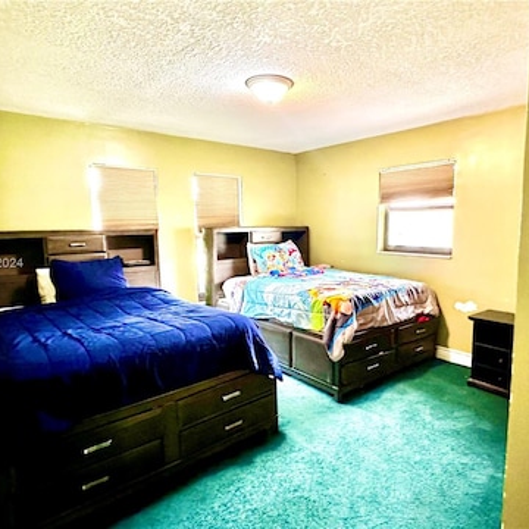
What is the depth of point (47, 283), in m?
3.02
